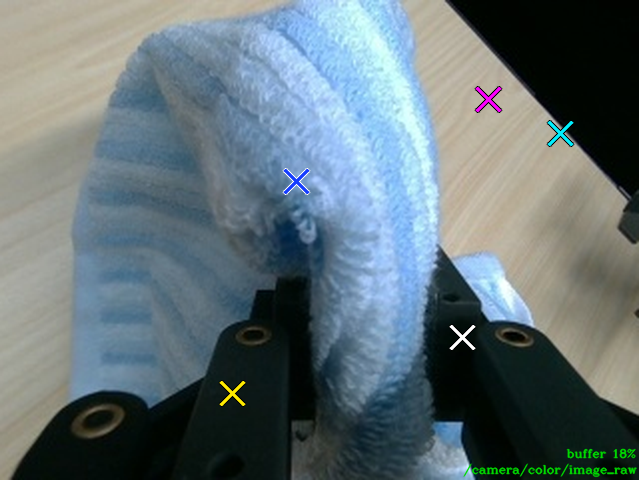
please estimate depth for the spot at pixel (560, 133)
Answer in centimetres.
39.6
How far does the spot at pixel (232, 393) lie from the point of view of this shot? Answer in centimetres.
6.1
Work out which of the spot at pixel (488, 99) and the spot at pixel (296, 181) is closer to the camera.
spot at pixel (296, 181)
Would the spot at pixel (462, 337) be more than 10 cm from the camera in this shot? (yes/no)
no
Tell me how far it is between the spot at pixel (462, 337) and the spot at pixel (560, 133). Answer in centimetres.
39.1
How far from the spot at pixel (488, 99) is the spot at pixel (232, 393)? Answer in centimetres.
38.3
